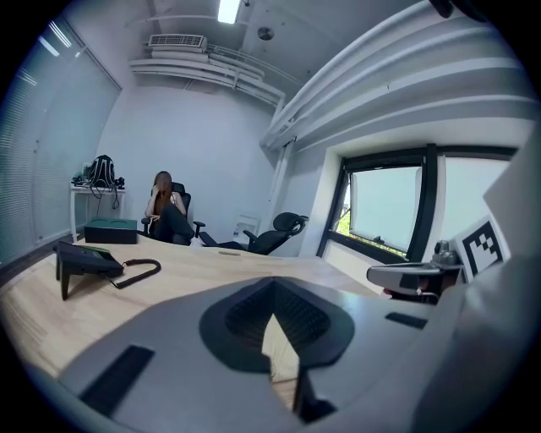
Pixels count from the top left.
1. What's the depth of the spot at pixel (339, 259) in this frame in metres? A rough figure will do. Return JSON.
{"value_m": 1.2}
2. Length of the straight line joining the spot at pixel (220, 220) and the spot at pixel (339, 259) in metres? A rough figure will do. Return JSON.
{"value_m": 1.7}
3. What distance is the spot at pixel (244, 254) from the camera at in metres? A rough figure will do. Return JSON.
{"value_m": 0.7}
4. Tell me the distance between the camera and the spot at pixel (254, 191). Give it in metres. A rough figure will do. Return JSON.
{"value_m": 2.0}
